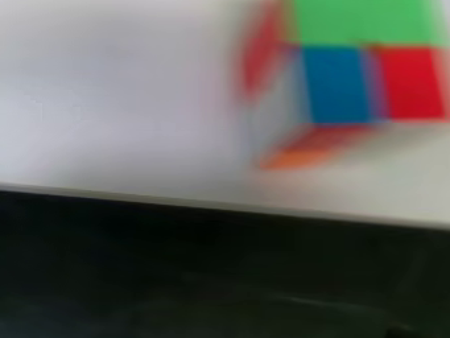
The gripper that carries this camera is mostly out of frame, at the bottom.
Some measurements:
**Is the multi-coloured puzzle cube at [354, 66] less than 2.6 inches from the gripper's fingertips? Yes or no?**
no

